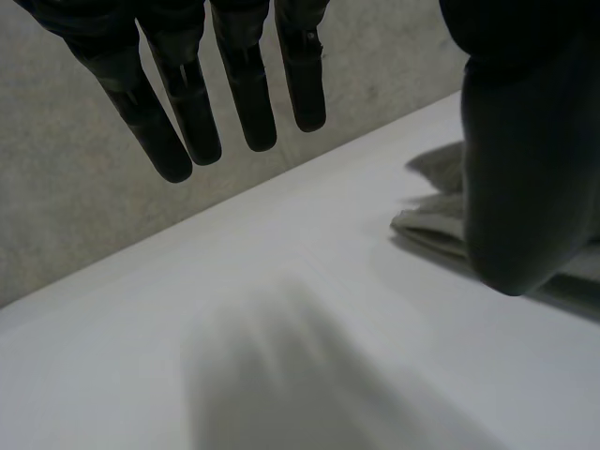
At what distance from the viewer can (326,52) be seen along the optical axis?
2.259ft

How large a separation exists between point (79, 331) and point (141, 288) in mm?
74

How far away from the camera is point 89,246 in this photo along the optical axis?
0.618 meters

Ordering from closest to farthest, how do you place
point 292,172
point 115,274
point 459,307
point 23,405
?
point 459,307 → point 23,405 → point 115,274 → point 292,172

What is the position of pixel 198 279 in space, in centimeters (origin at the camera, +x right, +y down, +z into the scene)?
(-10.5, 5.3, 37.6)

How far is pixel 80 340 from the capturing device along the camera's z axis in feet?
1.153

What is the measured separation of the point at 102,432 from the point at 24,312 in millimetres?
404

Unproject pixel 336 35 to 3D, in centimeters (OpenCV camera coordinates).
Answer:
(6.6, -36.2, 68.7)

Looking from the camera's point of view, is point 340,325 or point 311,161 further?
point 311,161

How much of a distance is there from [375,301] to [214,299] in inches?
5.83

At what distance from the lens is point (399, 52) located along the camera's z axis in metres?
0.743

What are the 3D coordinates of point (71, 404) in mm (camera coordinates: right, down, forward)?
(-161, 124, 257)

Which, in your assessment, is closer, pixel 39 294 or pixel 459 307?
pixel 459 307

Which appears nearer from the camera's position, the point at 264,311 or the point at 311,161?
the point at 264,311

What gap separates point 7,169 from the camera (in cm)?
55.2

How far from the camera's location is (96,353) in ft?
1.027

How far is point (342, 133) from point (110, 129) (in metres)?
0.420

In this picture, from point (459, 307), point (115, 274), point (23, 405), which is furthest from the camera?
point (115, 274)

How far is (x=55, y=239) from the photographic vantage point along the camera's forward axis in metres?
0.597

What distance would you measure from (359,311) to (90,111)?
55.2 cm

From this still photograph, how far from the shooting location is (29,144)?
0.554 meters

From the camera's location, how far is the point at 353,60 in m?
0.712

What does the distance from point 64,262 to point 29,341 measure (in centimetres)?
23.7
